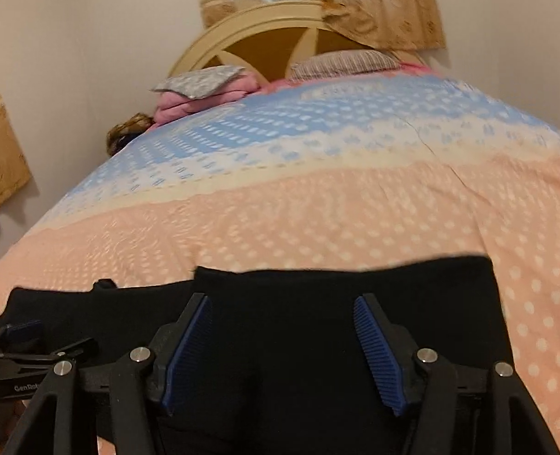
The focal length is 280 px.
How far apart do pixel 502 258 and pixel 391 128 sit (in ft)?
1.33

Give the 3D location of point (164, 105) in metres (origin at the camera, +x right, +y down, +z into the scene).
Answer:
(-0.637, -0.672, 1.368)

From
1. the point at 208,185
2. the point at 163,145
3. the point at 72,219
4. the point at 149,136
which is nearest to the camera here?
the point at 208,185

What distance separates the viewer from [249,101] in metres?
1.19

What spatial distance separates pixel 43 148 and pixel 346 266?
203.6 cm

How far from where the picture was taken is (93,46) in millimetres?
1556

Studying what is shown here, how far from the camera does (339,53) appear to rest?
1339 millimetres

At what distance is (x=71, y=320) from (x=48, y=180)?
175.7cm

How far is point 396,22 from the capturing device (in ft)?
4.21

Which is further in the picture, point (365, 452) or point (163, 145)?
point (163, 145)

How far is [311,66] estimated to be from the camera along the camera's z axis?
1364 mm

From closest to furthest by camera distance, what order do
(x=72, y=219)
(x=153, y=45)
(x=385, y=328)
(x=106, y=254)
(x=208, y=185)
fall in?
(x=385, y=328) → (x=106, y=254) → (x=208, y=185) → (x=72, y=219) → (x=153, y=45)

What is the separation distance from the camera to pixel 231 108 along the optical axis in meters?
1.16

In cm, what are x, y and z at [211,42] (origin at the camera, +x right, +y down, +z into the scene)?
(-45.8, -122.5, 154.7)

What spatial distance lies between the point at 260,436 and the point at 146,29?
2.29 m

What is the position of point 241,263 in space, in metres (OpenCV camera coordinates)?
(-0.035, 0.033, 0.255)

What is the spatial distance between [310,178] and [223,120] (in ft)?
2.30

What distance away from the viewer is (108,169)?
3.029ft

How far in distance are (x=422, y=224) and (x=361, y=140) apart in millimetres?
290

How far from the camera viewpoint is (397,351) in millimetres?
80

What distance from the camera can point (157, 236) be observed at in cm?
37.8

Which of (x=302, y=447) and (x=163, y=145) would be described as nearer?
(x=302, y=447)
